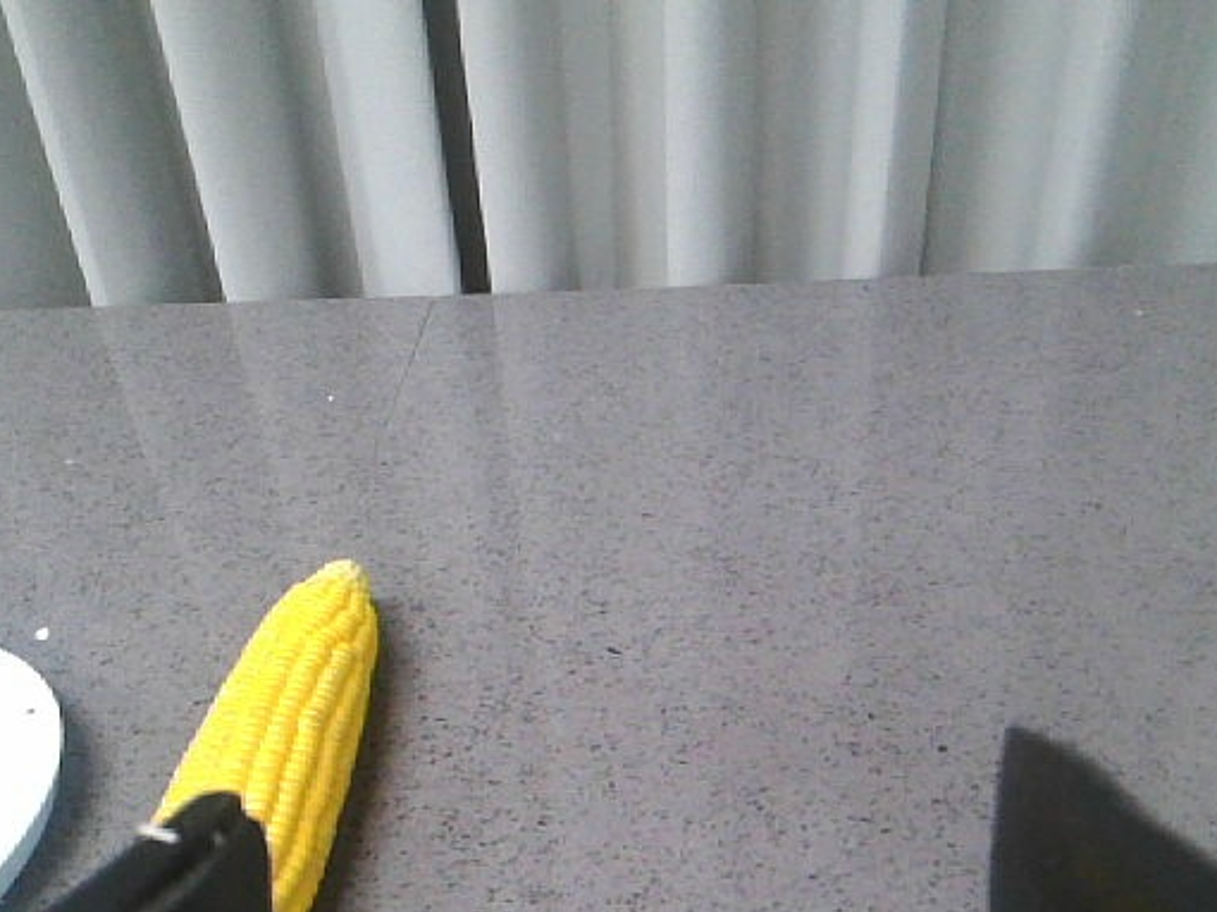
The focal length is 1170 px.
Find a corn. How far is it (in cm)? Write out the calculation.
Location: (292, 729)
Opposite edges: (208, 713), (351, 777)
Apparent size = sqrt((351 - 208)^2 + (777 - 713)^2) = 157 px
Physical size ≈ 4.9 cm
Distance from the camera = focal length * physical size / apparent size = 1170 * 4.9 / 157 = 36.5 cm
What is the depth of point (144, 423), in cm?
62.5
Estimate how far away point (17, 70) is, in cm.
70.7
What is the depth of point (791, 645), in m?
0.450
